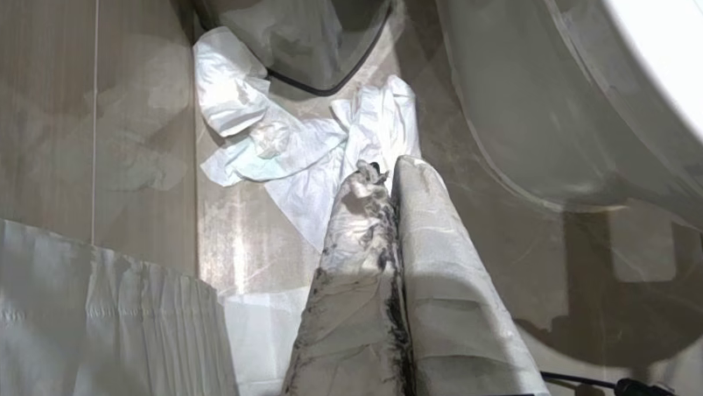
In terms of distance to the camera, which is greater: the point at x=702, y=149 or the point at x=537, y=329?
the point at x=537, y=329
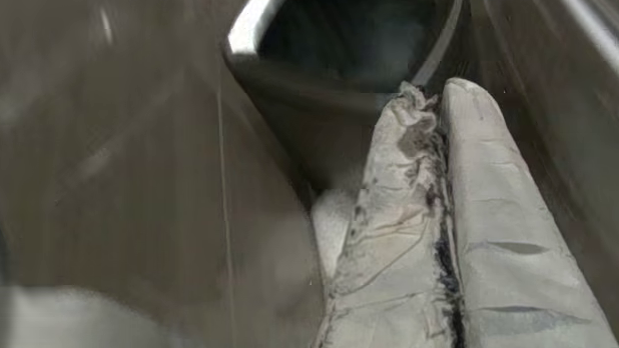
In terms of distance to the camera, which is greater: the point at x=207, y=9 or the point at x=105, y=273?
the point at x=207, y=9
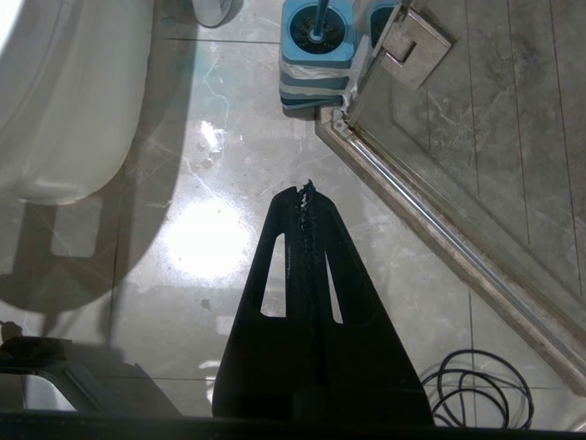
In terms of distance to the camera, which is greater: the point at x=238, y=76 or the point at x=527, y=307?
the point at x=238, y=76
